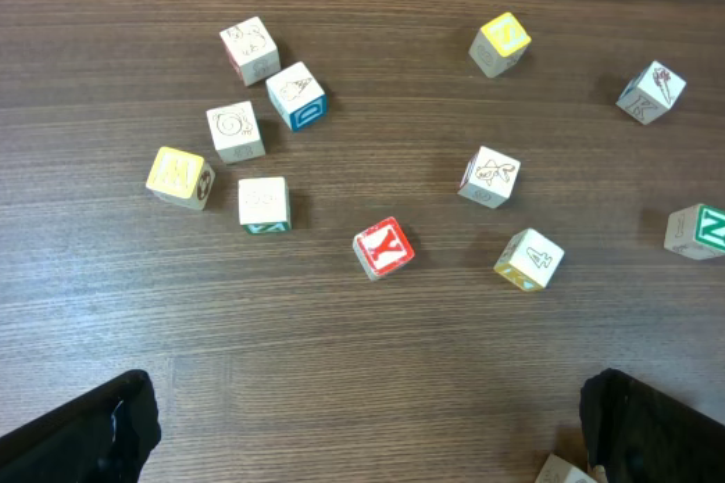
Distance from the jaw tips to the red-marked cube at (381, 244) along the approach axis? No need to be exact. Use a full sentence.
Projected onto the approach axis, the distance from the fingertips to the red-marked cube at (381, 244) comes to 19 cm.
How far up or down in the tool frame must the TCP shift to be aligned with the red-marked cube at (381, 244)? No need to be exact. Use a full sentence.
The up/down offset of the red-marked cube at (381, 244) from the tool axis, in the gripper's frame, is 6 cm down.
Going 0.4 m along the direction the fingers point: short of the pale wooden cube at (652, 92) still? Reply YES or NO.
NO
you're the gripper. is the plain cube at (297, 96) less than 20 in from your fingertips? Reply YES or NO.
YES
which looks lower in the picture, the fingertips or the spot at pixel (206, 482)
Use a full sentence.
In the picture, the spot at pixel (206, 482) appears lower than the fingertips.
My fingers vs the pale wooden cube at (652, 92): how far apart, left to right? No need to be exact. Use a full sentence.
The off-center distance of the pale wooden cube at (652, 92) from the gripper centerline is 21 cm right.
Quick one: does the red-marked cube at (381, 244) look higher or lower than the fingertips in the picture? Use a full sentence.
In the picture, the red-marked cube at (381, 244) appears higher than the fingertips.
